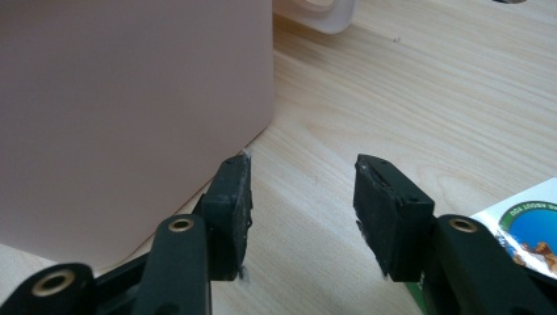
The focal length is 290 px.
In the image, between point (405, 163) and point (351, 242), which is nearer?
point (351, 242)

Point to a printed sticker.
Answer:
(524,227)

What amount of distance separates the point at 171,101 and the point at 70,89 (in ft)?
0.13

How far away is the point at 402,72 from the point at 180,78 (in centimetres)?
18.2

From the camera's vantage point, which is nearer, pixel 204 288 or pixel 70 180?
pixel 204 288

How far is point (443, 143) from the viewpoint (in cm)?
18.8

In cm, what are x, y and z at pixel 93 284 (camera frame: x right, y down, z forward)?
(-3.8, 2.6, 5.9)

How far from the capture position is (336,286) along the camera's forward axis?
140mm

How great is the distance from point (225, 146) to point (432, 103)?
0.15 m

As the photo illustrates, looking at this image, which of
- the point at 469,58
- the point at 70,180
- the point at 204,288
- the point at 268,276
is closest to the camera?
the point at 204,288

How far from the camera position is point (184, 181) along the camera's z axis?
154mm

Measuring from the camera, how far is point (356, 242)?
0.501 ft

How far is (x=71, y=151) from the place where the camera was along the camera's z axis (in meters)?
0.10

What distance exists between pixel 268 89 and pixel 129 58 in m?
0.09

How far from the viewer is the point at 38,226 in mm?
100

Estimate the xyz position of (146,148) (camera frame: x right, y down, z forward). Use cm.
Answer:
(-5.6, -0.4, 12.1)

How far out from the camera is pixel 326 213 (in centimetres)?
16.2

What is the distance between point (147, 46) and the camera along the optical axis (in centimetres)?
9.7
